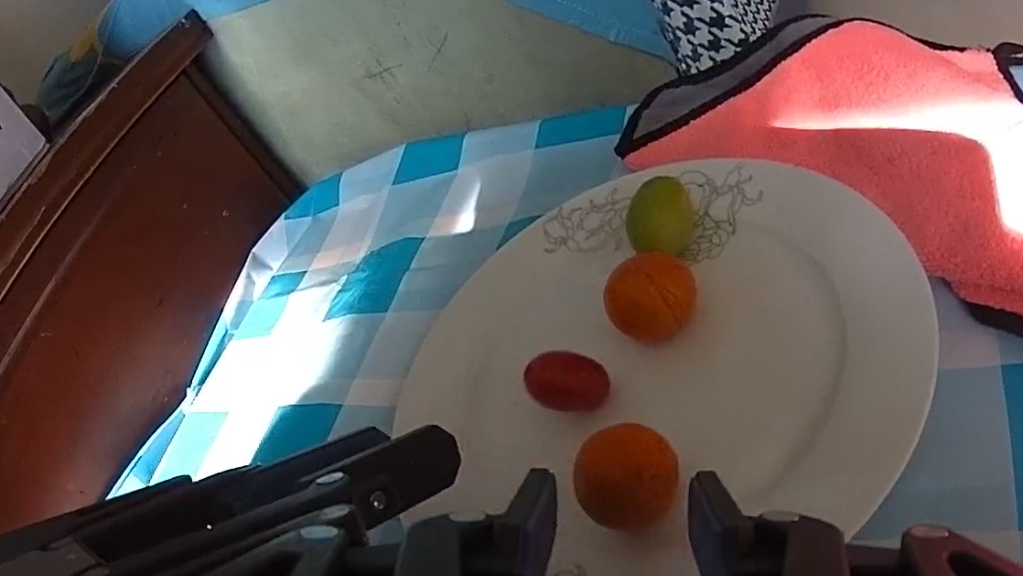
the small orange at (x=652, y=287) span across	3.2 centimeters.
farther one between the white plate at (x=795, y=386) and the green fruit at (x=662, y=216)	The green fruit.
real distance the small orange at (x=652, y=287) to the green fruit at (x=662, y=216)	4.0 centimeters.
